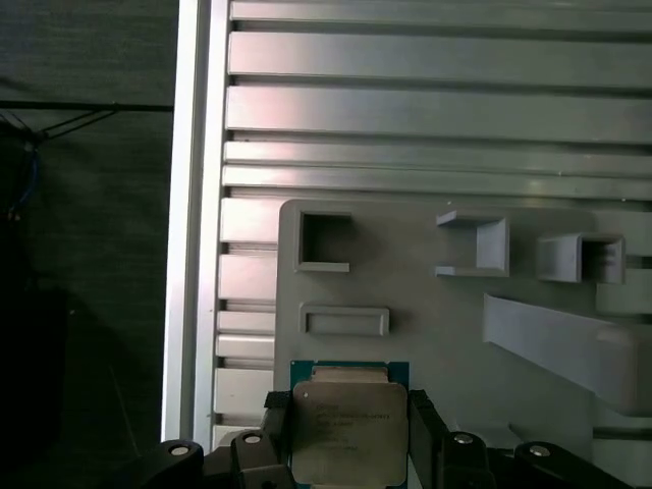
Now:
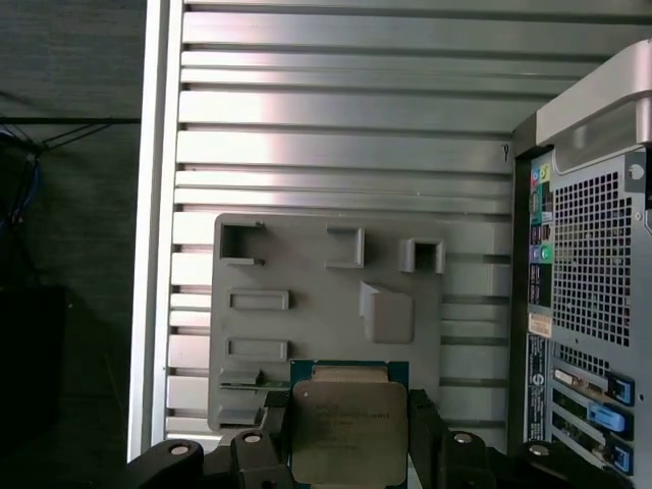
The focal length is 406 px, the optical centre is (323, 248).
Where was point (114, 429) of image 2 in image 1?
[120, 447]
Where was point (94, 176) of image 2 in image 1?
[98, 169]
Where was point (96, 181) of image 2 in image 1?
[100, 175]
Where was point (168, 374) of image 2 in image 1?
[214, 423]
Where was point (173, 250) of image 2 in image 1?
[221, 250]
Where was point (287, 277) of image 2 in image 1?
[382, 289]
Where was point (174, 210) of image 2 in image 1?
[222, 195]
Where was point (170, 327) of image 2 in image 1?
[216, 357]
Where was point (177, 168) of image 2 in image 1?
[226, 138]
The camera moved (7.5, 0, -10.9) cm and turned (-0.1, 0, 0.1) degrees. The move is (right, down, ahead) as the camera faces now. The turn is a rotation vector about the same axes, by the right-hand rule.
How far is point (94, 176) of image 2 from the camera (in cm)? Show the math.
Same point in image 1: (98, 169)
Lens distortion: small
Without the rotation = (98, 169) rotated by (0.1, 0, -0.1) degrees = (98, 169)
Shift in y = 169 - 176 = -7 px, too small to triangulate
Estimated depth ≈ 125.5 cm
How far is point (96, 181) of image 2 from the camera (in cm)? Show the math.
Same point in image 1: (100, 175)
Lens distortion: small
Without the rotation = (100, 175) rotated by (0.1, 0, -0.1) degrees = (100, 175)
Shift in y = 175 - 181 = -6 px, too small to triangulate
Estimated depth ≈ 125.4 cm
